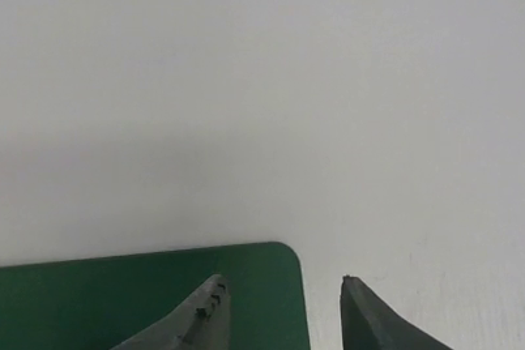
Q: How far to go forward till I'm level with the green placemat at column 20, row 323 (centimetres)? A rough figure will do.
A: 3 cm
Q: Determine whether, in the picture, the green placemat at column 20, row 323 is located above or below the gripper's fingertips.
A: below
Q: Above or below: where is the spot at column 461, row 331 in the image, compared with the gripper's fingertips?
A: below
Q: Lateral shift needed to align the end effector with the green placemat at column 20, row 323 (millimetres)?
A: 121 mm left
